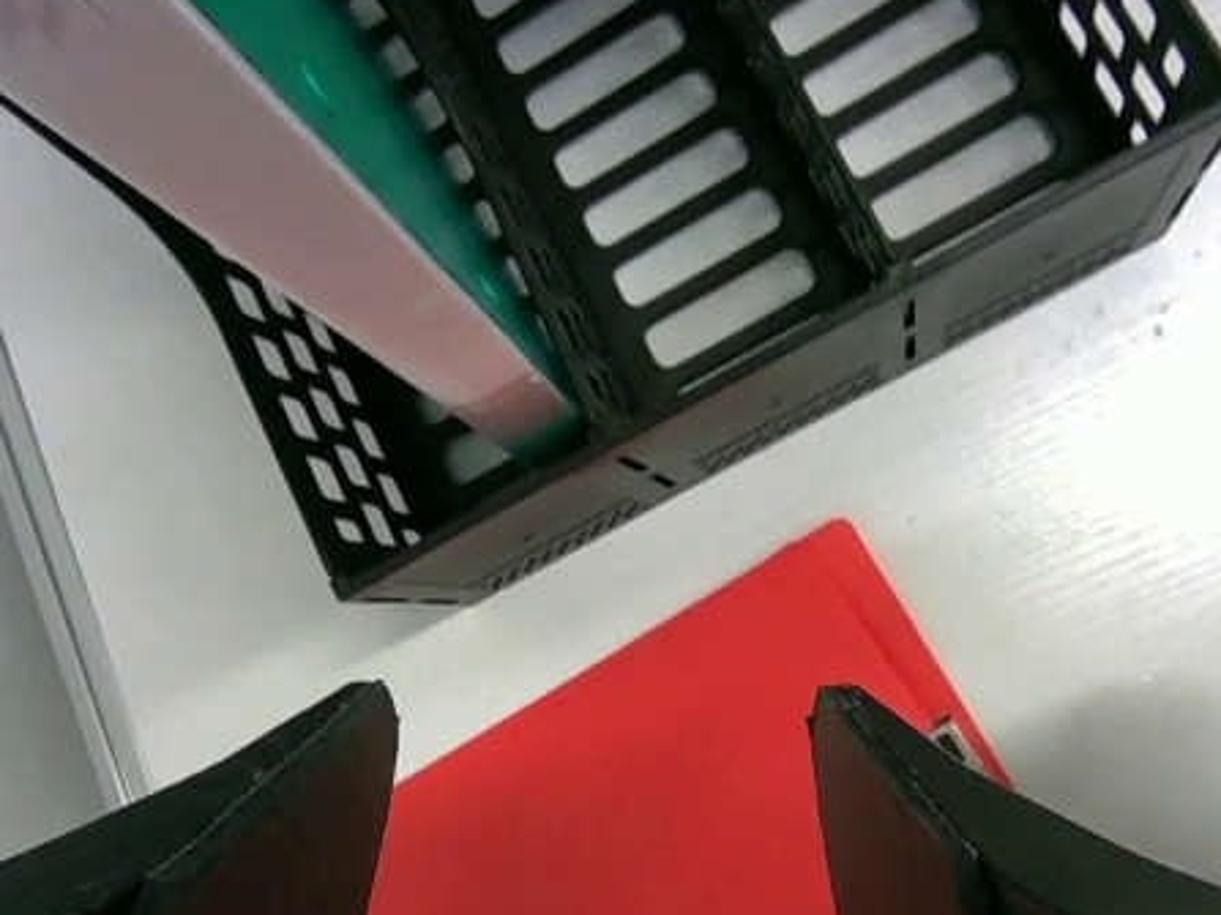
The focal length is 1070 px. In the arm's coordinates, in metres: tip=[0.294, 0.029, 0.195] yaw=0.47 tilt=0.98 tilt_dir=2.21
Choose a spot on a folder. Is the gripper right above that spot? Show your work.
Folder: pixel (635, 878)
Spot straight below the gripper: (779, 684)
Offset right in the image ≈ -0.048 m
Offset up in the image ≈ -0.063 m
Image right, in the arm's axes = (cos(yaw), sin(yaw)) = (cos(0.47), sin(0.47)) = (0.892, 0.453)
Image up, in the arm's axes = (-sin(yaw), cos(yaw)) = (-0.453, 0.892)
Move = offset right × image right + offset up × image up = -0.048 × (0.892, 0.453) + (-0.063) × (-0.453, 0.892) = (-0.014, -0.078) m
New position = tip + move = (0.294, 0.029) + (-0.014, -0.078) = (0.280, -0.049) m
Length of the move = √((-0.014)² + (-0.078)²) = 0.079 m
Lined up (within 0.02 m)? 0.079 ≥ 0.02, so no
